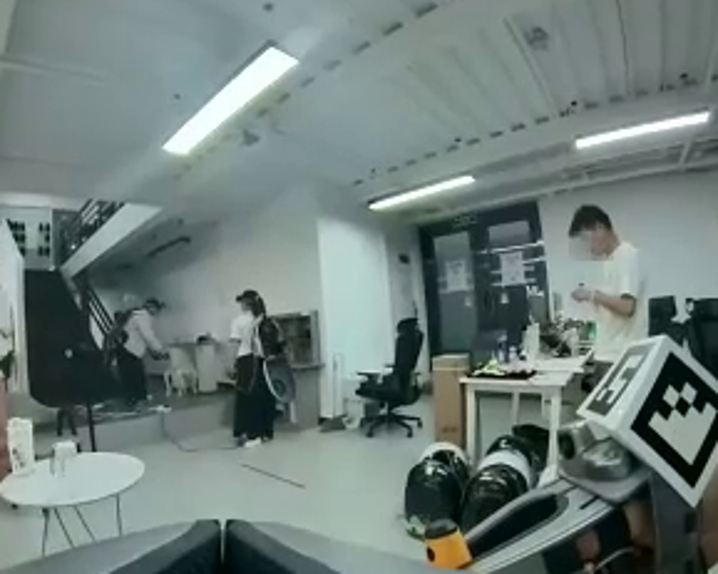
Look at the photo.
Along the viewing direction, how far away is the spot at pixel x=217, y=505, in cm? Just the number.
211
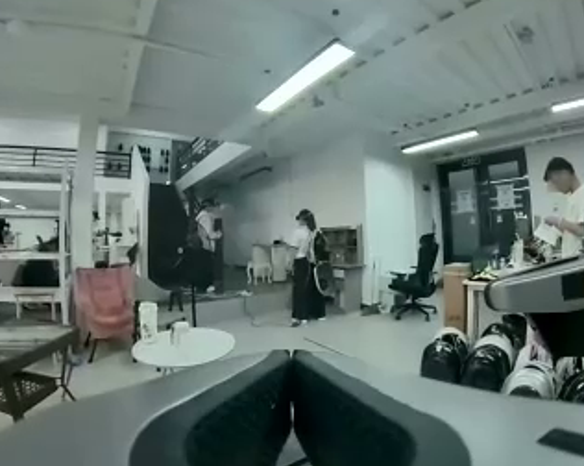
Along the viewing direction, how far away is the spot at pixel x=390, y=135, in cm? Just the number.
462
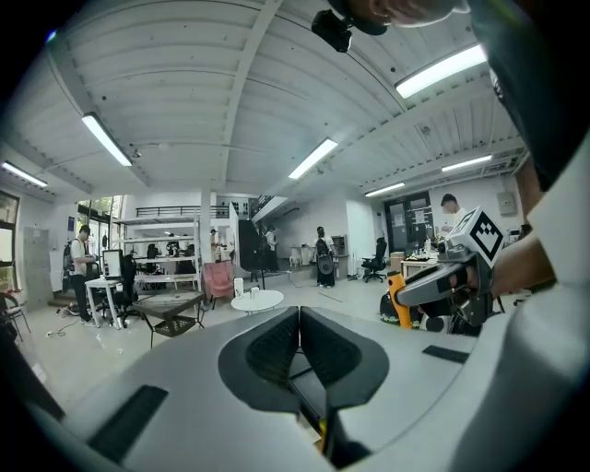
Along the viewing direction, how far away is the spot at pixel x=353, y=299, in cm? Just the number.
259
